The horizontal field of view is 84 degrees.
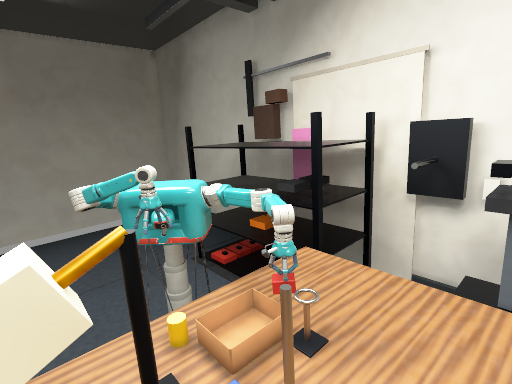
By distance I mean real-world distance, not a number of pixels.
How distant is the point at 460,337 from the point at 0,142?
5.824 metres

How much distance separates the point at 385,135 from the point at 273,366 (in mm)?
2268

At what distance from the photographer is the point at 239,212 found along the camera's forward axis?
11.982 ft

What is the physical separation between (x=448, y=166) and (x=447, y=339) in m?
1.644

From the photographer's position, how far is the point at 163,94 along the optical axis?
18.787 ft

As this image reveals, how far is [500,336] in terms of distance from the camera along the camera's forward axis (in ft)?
2.995

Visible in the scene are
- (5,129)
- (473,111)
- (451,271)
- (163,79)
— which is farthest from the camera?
(163,79)

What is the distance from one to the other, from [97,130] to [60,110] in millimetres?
619

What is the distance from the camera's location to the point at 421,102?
227.9 cm

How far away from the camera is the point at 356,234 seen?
267.4cm

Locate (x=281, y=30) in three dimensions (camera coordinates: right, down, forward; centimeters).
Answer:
(29.4, -186.3, 326.2)

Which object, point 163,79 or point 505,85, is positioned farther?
point 163,79

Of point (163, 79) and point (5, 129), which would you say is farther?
point (163, 79)

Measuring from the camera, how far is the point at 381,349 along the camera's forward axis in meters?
0.890

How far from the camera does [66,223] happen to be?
501.6 cm

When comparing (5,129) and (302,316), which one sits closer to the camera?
(302,316)

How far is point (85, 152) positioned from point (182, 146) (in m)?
1.698

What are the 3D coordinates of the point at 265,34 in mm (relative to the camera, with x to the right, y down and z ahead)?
(116, -1922, 3451)

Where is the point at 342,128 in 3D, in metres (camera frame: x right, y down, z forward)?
(0.869, -0.638, 2.839)

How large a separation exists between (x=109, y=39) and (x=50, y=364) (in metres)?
4.923

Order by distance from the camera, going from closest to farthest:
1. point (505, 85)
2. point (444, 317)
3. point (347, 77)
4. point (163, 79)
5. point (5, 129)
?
point (444, 317)
point (505, 85)
point (347, 77)
point (5, 129)
point (163, 79)

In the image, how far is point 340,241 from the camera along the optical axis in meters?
2.533

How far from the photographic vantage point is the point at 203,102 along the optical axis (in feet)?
15.464
